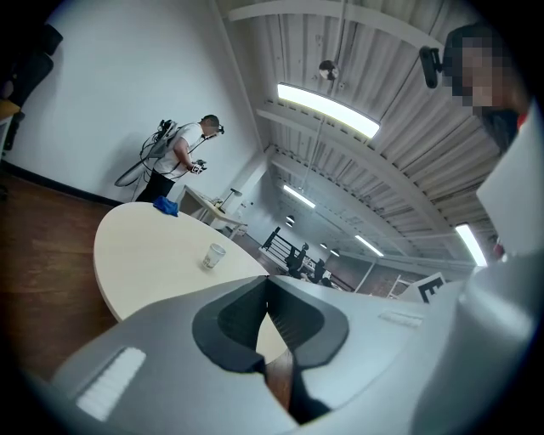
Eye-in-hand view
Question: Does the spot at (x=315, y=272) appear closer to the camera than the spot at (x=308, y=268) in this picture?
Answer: yes

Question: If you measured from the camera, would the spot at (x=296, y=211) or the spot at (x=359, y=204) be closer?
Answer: spot at (x=359, y=204)

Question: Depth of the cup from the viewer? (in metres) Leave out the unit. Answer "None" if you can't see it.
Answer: 0.44

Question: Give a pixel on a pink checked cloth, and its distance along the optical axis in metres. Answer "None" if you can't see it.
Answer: None

